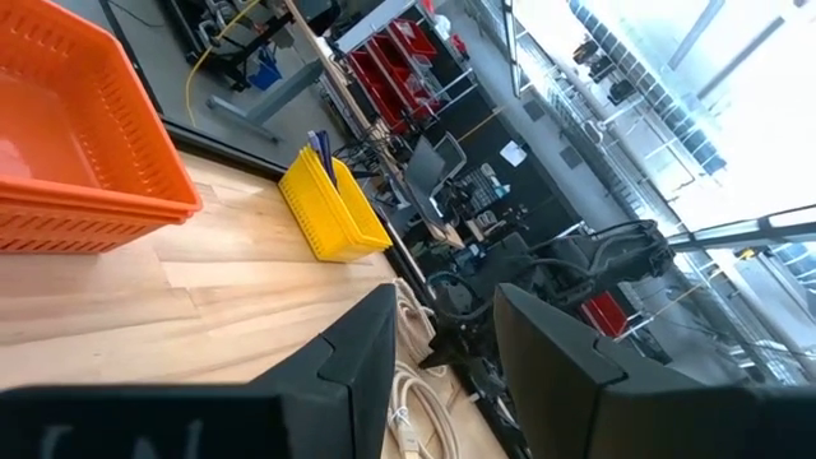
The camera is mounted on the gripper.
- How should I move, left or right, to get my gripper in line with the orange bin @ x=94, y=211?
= left
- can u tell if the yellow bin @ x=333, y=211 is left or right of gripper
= left
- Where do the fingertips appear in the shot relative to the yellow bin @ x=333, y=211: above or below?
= below
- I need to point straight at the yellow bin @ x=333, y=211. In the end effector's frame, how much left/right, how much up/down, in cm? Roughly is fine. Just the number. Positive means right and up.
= -11, -10
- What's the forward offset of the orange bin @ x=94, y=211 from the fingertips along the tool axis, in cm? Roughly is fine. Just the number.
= 10
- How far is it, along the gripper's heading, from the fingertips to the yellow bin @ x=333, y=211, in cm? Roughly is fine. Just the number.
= 40
